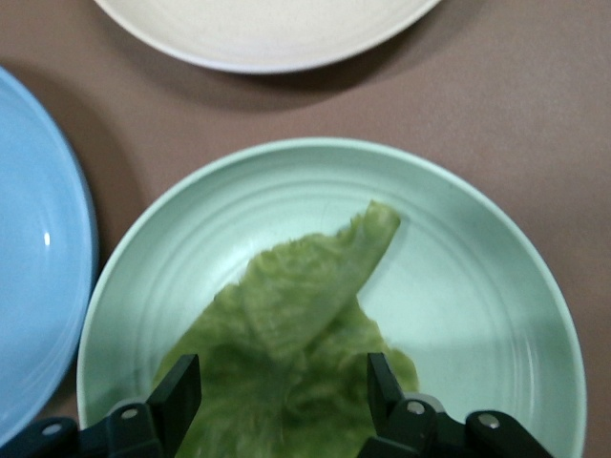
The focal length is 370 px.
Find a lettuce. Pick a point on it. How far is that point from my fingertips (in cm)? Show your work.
Where the fingertips would meet: at (283, 365), depth ≈ 16.4 cm
Lettuce: at (286, 353), depth ≈ 14.9 cm
Forward = object depth - fingertip depth = 14.9 - 16.4 = -1.5 cm
Right of the fingertips ≈ 0.2 cm
Down from the fingertips ≈ -1.0 cm
Total distance = sqrt(forward^2 + right^2 + down^2) = sqrt((-1.5)^2 + 0.2^2 + (-1.0)^2) = 1.8 cm
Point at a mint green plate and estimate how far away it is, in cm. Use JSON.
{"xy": [477, 258], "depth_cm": 15.0}
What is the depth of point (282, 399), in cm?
15.7
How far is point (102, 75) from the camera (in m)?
0.182
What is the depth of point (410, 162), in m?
0.138
